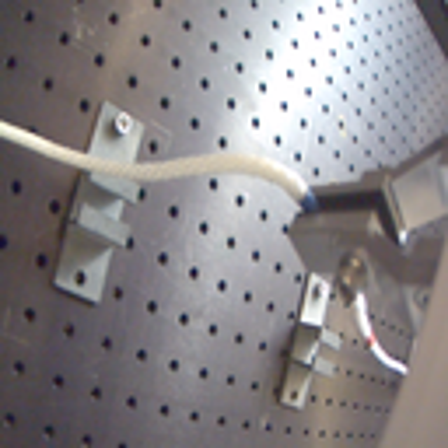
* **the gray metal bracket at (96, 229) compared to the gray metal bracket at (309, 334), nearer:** gray metal bracket at (96, 229)
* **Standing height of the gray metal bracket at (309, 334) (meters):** 0.030
